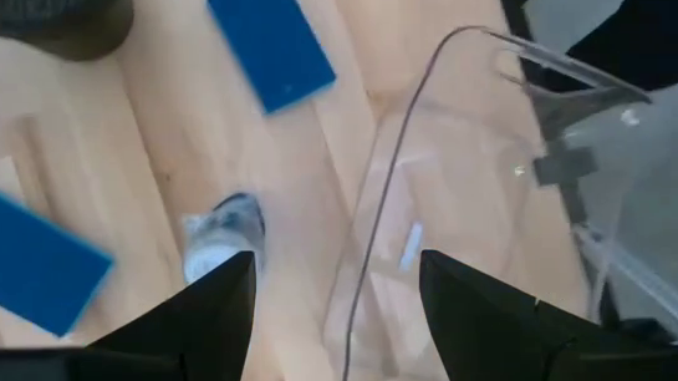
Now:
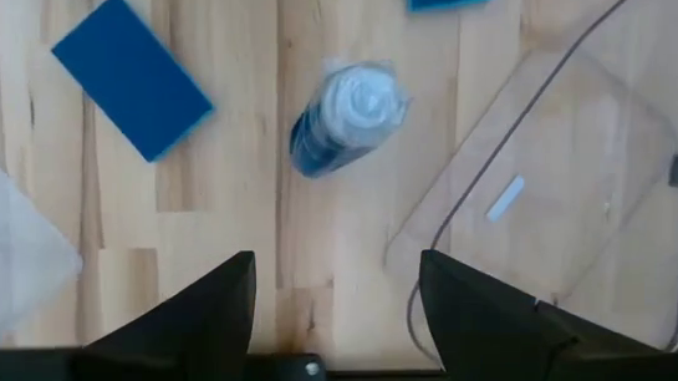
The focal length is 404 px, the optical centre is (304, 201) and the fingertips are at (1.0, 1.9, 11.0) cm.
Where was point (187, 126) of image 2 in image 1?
[92, 288]
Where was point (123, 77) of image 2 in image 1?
[11, 266]
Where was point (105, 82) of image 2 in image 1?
out of view
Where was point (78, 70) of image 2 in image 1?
out of view
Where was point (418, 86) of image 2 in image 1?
[298, 175]
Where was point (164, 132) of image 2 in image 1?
[70, 303]
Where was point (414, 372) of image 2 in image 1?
out of view
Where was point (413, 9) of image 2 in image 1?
[269, 113]
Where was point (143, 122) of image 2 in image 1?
[45, 302]
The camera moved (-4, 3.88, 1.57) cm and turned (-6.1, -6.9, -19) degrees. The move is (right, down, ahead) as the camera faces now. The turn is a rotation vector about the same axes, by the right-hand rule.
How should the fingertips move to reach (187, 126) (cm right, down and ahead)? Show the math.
Match in image 1: (92, 288)
Lens distortion: small
Corrected for the turn = (92, 288) rotated by (6.1, 6.9, 19) degrees = (143, 180)
Parallax in y = 180 − 126 = 54 px
Pixels from centre = 180 − 201 = -21 px
Depth = (focal length × move down − pixels from centre × move ahead) ÷ parallax = (404 × 3.88 − (-21) × 1.57) ÷ 54 = (1567.52 − (-32.97)) ÷ 54 = 1600.49 ÷ 54 = 29.6 cm
Right of the camera = (x − centre x) × depth ÷ focal length = (187 − 304) × 29.6 ÷ 404 = -8.6 cm
Down from the camera = (y − centre y) × depth ÷ focal length = (126 − 201) × 29.6 ÷ 404 = -5.5 cm
From the fingertips = (right, down, depth) − fingertips = (-8.6, -5.5, 29.6) − (1.0, 1.9, 11.0) = (-9.6, -7.4, 18.6) cm
Between the fingers? no
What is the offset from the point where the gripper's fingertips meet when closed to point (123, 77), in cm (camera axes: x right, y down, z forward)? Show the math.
Match in image 1: (11, 266)
Lens distortion: small
Corrected for the turn = (11, 266) rotated by (6.1, 6.9, 19) degrees = (81, 136)
Parallax in y = 136 − 77 = 59 px
Pixels from centre = 136 − 201 = -65 px
Depth = (focal length × move down − pixels from centre × move ahead) ÷ parallax = (404 × 3.88 − (-65) × 1.57) ÷ 59 = (1567.52 − (-102.05)) ÷ 59 = 1669.57 ÷ 59 = 28.3 cm
Right of the camera ≈ -12.8 cm
Down from the camera ≈ -8.8 cm
From the fingertips = (right, down, depth) − fingertips = (-12.8, -8.8, 28.3) − (1.0, 1.9, 11.0) = (-13.8, -10.7, 17.3) cm
Between the fingers? no
